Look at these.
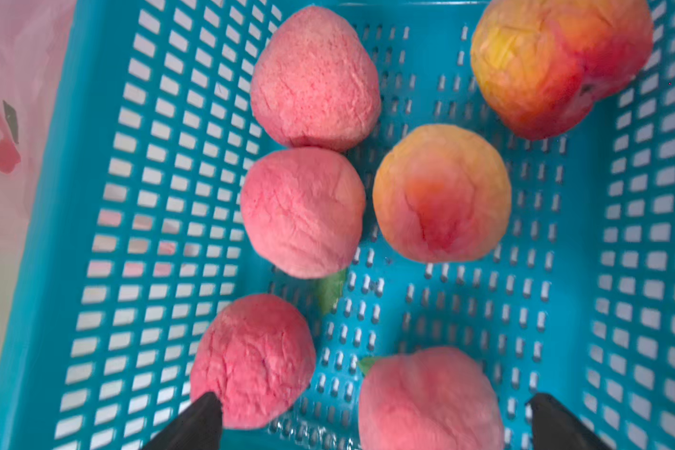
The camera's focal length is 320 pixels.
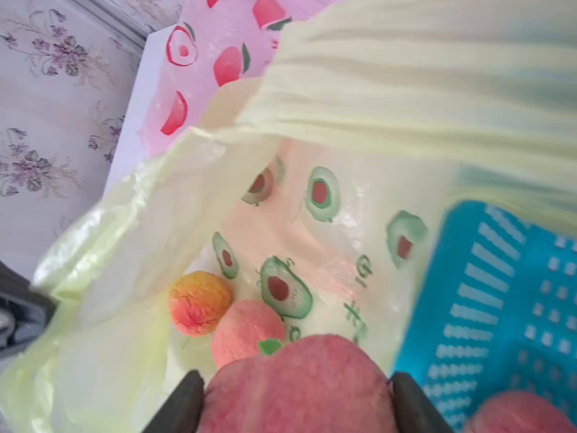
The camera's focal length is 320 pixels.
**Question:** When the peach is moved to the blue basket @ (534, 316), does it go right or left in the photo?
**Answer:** right

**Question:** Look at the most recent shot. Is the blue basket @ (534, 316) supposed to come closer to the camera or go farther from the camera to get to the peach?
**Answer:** farther

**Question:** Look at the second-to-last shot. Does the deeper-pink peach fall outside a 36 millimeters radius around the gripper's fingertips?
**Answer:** yes

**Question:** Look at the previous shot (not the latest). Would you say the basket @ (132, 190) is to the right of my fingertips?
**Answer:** no

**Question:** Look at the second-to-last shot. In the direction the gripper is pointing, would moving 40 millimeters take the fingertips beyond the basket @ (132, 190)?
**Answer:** no

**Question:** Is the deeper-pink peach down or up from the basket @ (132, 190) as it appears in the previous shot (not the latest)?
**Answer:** down

